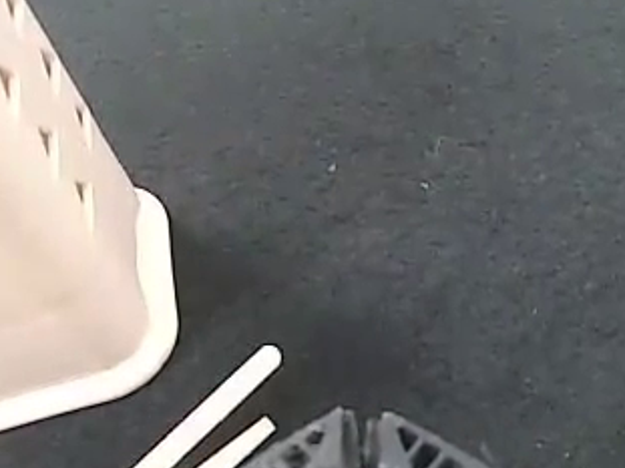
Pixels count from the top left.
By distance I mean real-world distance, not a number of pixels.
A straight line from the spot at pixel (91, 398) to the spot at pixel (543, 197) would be 4.9 inches long.
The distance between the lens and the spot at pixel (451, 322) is 8.5 inches.
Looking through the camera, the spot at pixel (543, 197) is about 9.1 inches away.
